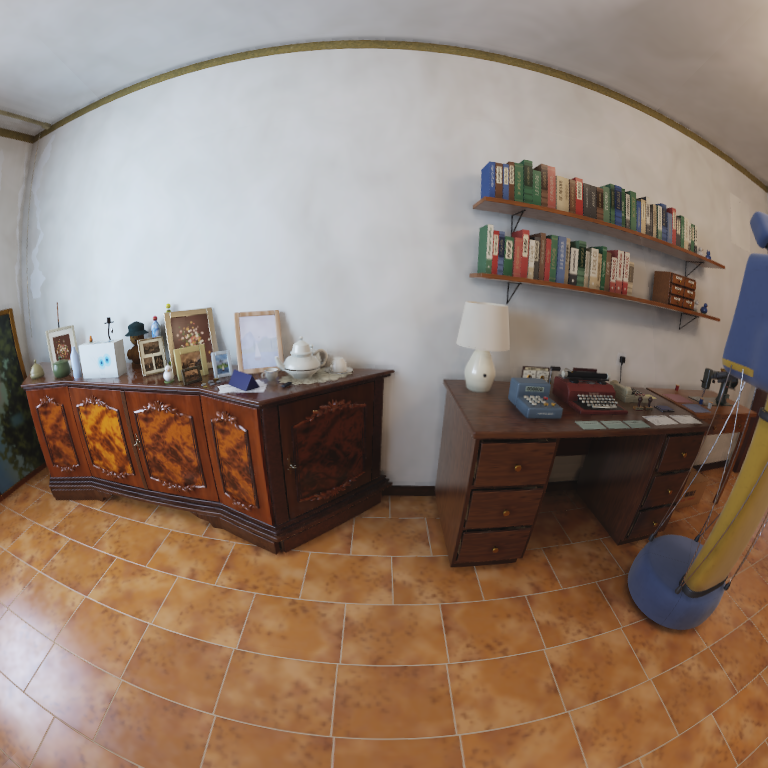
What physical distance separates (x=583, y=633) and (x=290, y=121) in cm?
278.5

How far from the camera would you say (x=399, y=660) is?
98.4 cm

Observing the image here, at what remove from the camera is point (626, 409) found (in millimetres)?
1431

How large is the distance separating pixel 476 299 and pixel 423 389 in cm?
55.4

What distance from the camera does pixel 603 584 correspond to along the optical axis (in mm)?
1244

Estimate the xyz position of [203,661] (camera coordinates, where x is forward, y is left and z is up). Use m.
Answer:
(0.858, 0.668, -1.028)

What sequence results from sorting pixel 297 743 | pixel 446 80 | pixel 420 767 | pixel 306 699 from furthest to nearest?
pixel 446 80 → pixel 306 699 → pixel 297 743 → pixel 420 767

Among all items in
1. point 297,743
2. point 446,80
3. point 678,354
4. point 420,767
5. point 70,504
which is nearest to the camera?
point 420,767

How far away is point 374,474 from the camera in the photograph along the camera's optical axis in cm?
191.1

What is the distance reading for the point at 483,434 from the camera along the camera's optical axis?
46.60 inches

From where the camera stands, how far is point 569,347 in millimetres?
1774

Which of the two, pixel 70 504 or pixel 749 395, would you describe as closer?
pixel 70 504

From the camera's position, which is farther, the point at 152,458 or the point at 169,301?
the point at 169,301

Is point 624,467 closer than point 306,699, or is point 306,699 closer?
point 306,699

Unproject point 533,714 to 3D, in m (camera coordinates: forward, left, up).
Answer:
(0.705, -0.509, -1.125)

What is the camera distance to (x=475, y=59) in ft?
4.152

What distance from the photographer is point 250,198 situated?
152.3cm

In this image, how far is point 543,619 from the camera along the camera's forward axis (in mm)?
1118

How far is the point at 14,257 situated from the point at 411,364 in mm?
3161

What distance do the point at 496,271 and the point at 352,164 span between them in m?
0.893

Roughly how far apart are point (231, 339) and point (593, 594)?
2264 millimetres

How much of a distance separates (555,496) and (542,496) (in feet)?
2.841

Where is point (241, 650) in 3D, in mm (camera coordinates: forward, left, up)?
(949, 538, -1005)
